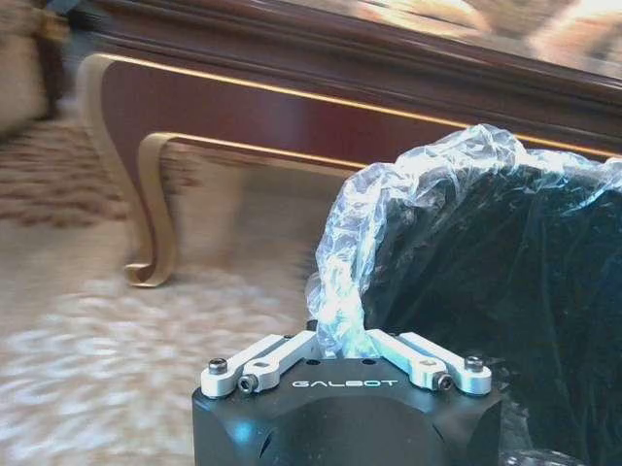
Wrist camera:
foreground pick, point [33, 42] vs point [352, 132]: Point [352, 132]
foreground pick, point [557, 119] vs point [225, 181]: Point [557, 119]
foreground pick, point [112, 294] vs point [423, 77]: Point [423, 77]
